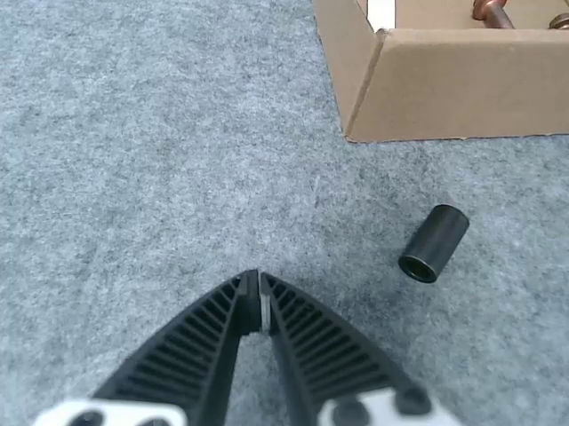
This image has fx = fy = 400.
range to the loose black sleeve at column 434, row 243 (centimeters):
17.6
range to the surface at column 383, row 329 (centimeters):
17.3
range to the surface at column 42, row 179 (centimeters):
18.8
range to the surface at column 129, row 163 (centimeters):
19.6
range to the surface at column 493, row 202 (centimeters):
20.8
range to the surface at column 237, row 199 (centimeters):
19.4
